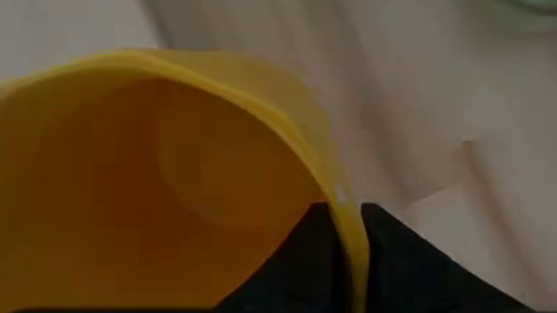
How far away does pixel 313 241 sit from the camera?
0.082m

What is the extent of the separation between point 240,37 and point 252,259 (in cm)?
23.0

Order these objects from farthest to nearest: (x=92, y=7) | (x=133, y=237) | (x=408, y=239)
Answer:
(x=92, y=7) > (x=133, y=237) > (x=408, y=239)

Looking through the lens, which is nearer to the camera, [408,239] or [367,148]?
[408,239]

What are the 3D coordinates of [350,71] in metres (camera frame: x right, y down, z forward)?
(0.054, -0.063, 0.321)

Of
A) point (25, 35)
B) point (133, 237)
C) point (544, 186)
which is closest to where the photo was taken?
point (133, 237)

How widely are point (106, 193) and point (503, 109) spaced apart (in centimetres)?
25.6

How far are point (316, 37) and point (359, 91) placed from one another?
2.07 inches

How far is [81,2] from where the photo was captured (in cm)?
39.1

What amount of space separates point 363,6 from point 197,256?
0.754ft

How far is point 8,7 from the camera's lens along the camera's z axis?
1.180 ft

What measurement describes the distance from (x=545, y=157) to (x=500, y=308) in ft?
0.901

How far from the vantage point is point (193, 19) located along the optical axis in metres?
0.360

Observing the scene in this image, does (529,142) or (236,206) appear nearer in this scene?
(236,206)

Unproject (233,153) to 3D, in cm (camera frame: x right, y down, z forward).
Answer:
(-1.7, -0.1, 16.8)

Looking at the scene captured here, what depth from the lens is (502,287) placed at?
0.299 m

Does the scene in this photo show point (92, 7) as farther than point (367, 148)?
Yes

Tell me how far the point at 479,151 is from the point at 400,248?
0.820ft

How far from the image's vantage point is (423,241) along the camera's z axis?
0.264 feet

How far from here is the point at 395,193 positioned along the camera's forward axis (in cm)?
31.8

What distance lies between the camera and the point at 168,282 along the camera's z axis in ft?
0.492

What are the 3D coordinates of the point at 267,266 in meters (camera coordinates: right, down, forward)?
(-0.002, 0.018, 0.073)

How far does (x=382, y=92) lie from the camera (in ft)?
1.034
